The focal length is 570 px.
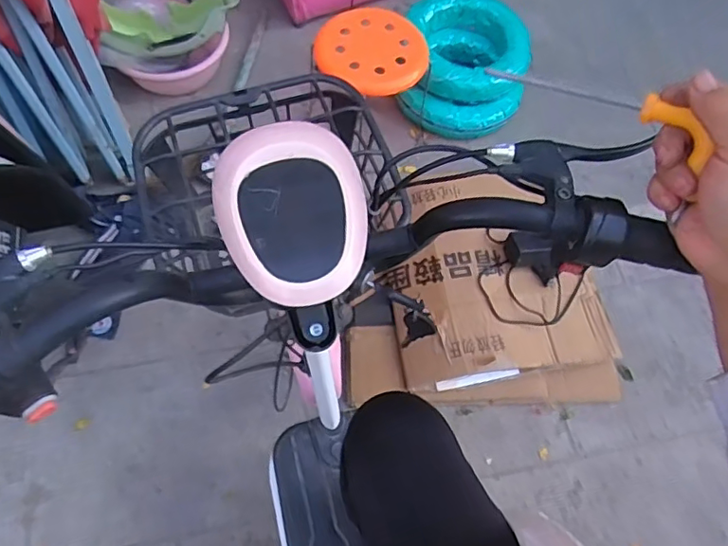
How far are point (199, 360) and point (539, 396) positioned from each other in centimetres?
82.7

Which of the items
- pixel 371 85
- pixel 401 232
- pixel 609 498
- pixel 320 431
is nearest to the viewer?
pixel 401 232

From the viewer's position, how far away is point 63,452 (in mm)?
1239

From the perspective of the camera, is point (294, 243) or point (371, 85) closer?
point (294, 243)

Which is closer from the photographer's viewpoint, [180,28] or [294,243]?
[294,243]

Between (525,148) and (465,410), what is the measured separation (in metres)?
1.02

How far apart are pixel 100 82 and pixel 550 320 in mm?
1182

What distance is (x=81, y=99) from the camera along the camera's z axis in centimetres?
133.3

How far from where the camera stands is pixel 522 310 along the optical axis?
1.33 metres

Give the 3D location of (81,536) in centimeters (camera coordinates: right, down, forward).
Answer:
(-59.5, 55.7, 118.0)

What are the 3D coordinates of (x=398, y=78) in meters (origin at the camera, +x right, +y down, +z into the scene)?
(0.087, -0.491, 1.444)

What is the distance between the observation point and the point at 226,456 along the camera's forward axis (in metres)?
1.27

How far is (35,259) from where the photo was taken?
14.47 inches

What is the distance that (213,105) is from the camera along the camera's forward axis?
768 millimetres

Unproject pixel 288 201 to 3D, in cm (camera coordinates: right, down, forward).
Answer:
(-5.2, -4.9, 39.1)

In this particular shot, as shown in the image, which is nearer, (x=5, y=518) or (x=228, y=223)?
(x=228, y=223)

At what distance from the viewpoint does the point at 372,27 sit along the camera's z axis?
4.913 feet

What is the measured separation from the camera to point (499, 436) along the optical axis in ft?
4.34

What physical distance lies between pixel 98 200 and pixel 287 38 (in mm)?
826

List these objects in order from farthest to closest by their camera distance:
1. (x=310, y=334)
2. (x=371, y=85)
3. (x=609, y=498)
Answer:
1. (x=371, y=85)
2. (x=609, y=498)
3. (x=310, y=334)

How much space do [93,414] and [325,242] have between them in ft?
3.71

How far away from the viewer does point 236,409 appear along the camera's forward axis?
4.309 feet

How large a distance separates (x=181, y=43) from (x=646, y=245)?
164.1 centimetres
